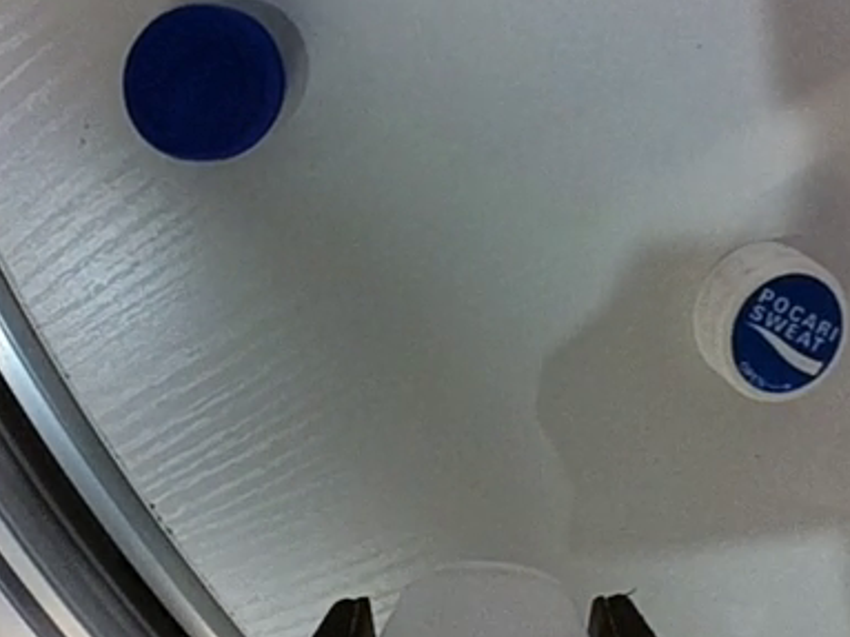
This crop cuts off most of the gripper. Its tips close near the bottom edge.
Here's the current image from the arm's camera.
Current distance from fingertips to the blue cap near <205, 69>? ~10.8 cm
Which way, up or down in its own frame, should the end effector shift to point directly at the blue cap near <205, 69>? up
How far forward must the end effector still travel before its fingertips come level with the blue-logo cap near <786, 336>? ~5.5 cm
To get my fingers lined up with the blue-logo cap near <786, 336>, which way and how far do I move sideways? right by 6.0 cm
